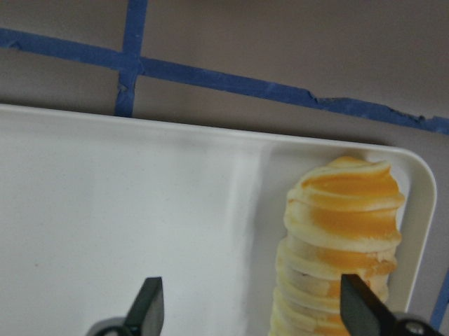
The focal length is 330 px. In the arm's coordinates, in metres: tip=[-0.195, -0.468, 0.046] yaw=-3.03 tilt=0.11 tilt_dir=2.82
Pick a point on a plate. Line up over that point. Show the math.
Plate: pixel (114, 202)
Spot straight below the gripper: (237, 246)
Offset right in the image ≈ -0.074 m
Offset up in the image ≈ 0.033 m
Image right, in the arm's axes = (cos(yaw), sin(yaw)) = (cos(-3.03), sin(-3.03)) = (-0.994, -0.111)
Image up, in the arm's axes = (-sin(yaw), cos(yaw)) = (0.111, -0.994)
Move = offset right * image right + offset up * image up = -0.074 * (-0.994, -0.111) + 0.033 * (0.111, -0.994) = (0.077, -0.025) m
New position = tip + move = (-0.195, -0.468) + (0.077, -0.025) = (-0.118, -0.493) m
Length of the move = sqrt(0.077^2 + (-0.025)^2) = 0.081 m
Lined up to begin with (within 0.02 m)? 0.081 >= 0.02, so no
